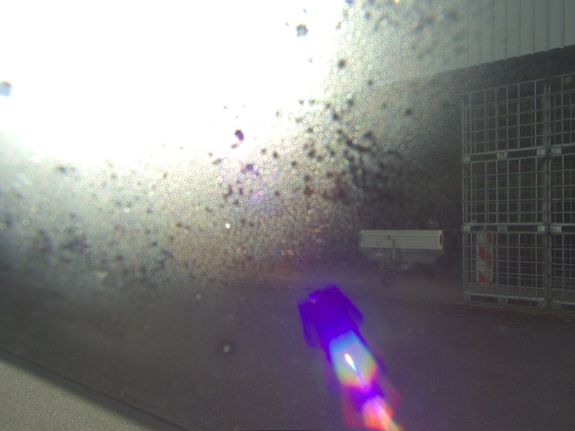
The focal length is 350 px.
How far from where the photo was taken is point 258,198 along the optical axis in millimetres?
11263

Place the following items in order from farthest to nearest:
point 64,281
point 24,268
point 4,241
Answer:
1. point 4,241
2. point 24,268
3. point 64,281

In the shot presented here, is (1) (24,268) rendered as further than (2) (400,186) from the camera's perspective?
No

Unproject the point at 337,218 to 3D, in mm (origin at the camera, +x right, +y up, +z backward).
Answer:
(1653, -112, -11619)

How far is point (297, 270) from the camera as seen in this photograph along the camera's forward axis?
9308mm

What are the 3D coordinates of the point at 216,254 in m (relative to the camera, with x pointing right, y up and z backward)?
(-2.12, -1.12, -10.51)

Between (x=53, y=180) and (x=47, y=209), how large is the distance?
13395mm

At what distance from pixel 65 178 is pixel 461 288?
29.6 m

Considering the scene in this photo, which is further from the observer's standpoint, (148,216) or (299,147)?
(148,216)

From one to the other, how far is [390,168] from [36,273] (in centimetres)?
1701

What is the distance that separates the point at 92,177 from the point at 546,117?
1114 inches

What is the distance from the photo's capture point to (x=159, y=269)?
10.1m

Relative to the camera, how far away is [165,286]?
8015mm

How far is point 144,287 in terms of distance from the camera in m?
7.88

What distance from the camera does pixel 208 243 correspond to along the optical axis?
36.2ft

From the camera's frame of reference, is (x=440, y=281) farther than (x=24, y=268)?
No

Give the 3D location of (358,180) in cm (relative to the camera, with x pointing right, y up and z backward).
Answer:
(441, 211, -2204)

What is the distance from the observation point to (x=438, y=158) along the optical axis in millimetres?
17817

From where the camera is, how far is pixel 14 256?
14504 mm

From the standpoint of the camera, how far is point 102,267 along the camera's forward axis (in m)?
11.1

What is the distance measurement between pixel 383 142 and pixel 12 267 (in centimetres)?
1367

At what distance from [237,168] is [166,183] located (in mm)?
9200

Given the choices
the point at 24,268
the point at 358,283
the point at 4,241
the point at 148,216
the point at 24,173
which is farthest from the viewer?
the point at 24,173
